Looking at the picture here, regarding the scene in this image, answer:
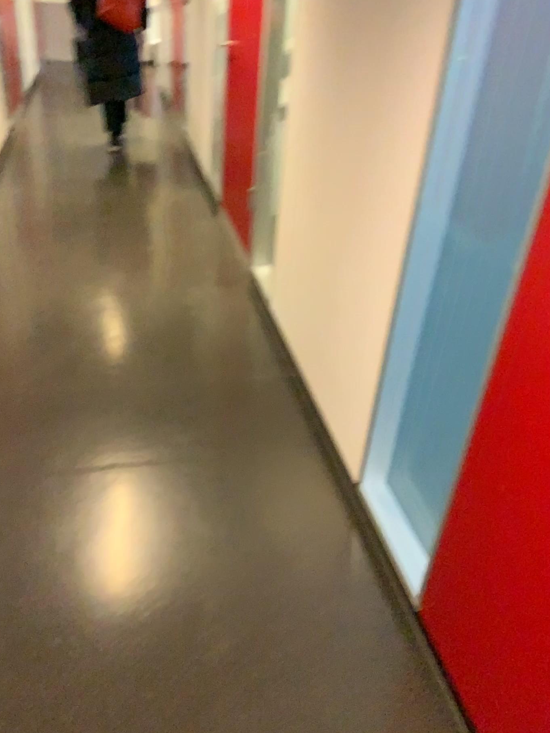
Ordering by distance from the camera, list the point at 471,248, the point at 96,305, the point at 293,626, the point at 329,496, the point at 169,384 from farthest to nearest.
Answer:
the point at 96,305, the point at 169,384, the point at 329,496, the point at 293,626, the point at 471,248

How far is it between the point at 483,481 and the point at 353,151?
1.08 meters

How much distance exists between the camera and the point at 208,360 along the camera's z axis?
281cm

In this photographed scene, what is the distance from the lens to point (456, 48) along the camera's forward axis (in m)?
1.38

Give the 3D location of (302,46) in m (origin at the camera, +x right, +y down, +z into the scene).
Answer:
(0.10, -1.16, 2.34)

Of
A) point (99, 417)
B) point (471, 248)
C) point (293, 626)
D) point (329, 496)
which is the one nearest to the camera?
point (471, 248)

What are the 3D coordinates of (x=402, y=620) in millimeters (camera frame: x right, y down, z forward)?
(341, 683, 1747)

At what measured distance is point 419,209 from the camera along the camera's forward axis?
158 centimetres

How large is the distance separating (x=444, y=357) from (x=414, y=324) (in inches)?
5.8

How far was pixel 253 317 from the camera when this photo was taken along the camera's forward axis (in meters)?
3.18

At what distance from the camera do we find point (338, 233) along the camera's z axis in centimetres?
208

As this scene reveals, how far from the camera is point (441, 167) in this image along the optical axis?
1.52m

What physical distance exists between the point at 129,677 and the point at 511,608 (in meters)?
0.90

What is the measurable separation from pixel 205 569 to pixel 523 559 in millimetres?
948

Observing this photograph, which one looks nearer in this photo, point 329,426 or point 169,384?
point 329,426

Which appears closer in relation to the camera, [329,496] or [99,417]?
[329,496]

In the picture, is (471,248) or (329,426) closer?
(471,248)

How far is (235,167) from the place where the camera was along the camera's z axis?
11.9ft

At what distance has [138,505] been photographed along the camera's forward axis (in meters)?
2.03

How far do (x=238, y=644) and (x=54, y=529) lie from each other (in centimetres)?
67

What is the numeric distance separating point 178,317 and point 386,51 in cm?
174

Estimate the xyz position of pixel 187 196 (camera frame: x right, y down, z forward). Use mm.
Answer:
(-644, -1244, 4750)

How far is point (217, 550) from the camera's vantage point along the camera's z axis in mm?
1909
